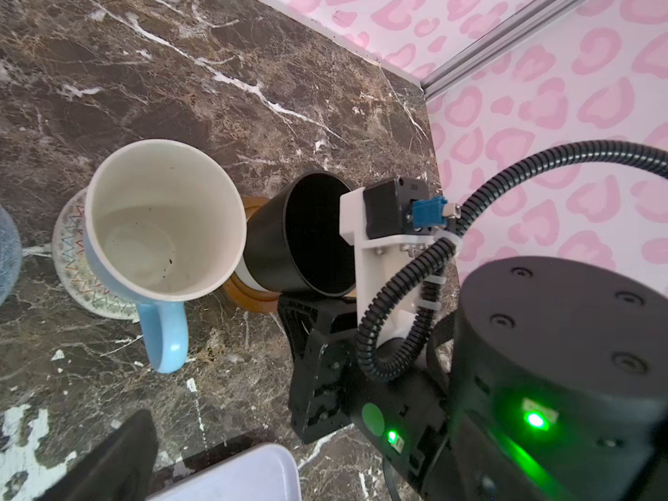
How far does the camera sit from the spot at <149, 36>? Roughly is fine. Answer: Its depth is about 28 centimetres.
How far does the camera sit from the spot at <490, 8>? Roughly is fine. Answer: Its depth is about 53 centimetres.
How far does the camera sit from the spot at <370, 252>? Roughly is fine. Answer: Its depth is about 19 centimetres.
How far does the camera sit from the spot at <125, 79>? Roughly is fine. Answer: Its depth is about 26 centimetres.
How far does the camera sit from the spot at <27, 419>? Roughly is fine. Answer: Its depth is about 18 centimetres.
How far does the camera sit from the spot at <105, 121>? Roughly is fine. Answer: Its depth is about 24 centimetres.
